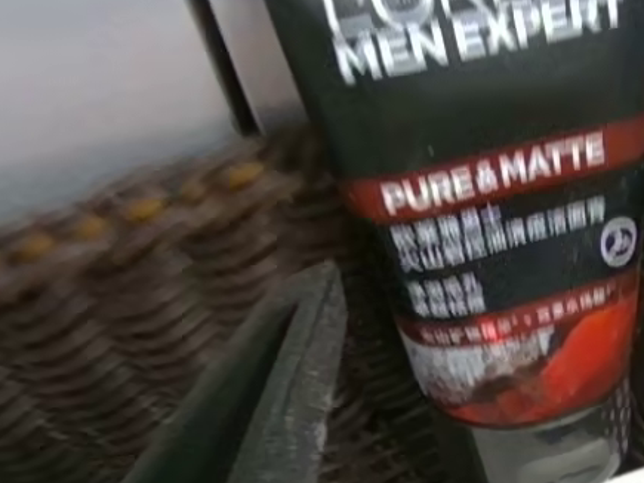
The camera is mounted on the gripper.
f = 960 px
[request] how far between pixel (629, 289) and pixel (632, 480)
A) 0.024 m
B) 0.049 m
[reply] B
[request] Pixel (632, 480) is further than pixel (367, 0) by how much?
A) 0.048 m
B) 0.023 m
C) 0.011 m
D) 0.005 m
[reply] A
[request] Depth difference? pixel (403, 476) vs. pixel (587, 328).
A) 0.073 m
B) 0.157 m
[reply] A
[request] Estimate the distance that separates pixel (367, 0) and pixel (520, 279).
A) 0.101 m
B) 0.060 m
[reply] B
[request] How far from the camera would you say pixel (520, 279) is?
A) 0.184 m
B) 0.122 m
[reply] A
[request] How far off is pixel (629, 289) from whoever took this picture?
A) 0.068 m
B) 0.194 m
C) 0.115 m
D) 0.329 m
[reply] B
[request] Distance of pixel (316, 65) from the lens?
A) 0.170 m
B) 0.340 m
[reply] A
